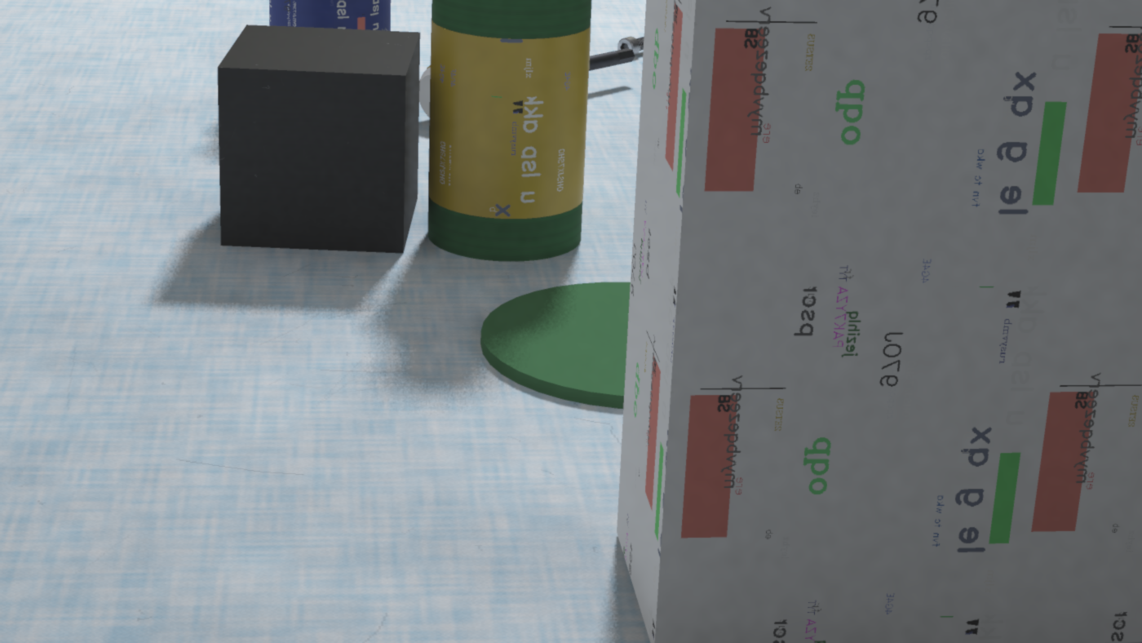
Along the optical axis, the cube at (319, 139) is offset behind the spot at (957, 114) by 0.263 meters.
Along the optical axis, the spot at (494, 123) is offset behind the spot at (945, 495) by 0.225 meters.
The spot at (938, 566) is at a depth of 0.452 meters.
